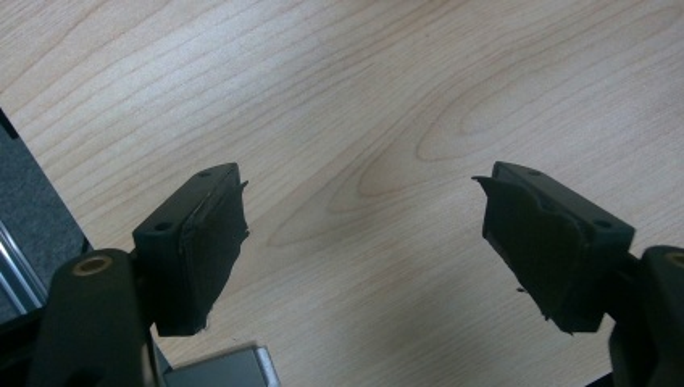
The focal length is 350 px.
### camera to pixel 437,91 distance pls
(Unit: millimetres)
around 156 mm

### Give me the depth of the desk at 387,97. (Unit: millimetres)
around 156 mm

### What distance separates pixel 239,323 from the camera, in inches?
around 6.5 in

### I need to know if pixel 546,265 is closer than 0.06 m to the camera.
nope

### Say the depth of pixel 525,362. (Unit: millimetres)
around 166 mm

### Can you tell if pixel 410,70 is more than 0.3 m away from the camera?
nope

